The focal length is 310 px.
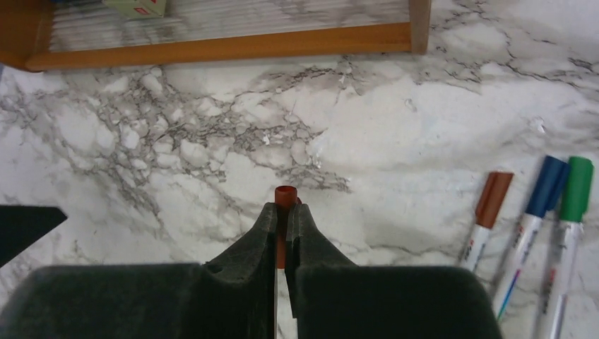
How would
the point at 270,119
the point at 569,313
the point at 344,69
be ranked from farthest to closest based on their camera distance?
the point at 270,119 > the point at 344,69 > the point at 569,313

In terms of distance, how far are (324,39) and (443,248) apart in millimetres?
187

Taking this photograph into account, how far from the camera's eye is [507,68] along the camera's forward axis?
21.9 centimetres

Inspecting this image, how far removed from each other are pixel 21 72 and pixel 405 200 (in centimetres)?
54.3

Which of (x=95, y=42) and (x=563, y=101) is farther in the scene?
(x=95, y=42)

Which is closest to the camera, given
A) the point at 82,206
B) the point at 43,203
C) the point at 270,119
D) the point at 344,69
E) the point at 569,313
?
the point at 569,313

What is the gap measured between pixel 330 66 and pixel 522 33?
143 millimetres

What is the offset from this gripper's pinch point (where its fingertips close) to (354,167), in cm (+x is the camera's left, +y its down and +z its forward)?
(-5.0, -2.2, 10.4)

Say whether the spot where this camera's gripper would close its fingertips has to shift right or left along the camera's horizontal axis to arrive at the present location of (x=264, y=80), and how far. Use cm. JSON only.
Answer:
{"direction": "left", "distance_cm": 2.8}

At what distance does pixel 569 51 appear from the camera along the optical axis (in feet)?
0.678

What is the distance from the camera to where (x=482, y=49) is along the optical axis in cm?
22.6

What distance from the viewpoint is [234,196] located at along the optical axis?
29.1cm

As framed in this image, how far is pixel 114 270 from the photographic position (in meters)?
0.034

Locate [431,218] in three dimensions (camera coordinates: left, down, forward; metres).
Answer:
(-0.097, 0.035, 0.229)

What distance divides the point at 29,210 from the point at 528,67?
1.242ft

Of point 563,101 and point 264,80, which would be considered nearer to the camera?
point 563,101

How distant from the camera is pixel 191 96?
319 millimetres

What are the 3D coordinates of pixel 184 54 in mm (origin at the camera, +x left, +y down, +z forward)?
(117, -116, 301)

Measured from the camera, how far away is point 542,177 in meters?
0.200

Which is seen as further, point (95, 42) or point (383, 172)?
point (95, 42)

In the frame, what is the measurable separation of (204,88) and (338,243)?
204 mm

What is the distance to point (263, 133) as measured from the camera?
285 mm

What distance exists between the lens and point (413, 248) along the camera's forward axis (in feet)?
0.760

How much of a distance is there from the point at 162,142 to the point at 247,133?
10.6 centimetres

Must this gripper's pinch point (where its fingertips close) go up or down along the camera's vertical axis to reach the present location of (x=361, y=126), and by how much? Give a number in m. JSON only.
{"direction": "up", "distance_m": 0.055}

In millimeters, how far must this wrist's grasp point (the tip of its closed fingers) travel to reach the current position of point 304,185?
118

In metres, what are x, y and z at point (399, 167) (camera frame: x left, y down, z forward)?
(-0.077, -0.004, 0.240)
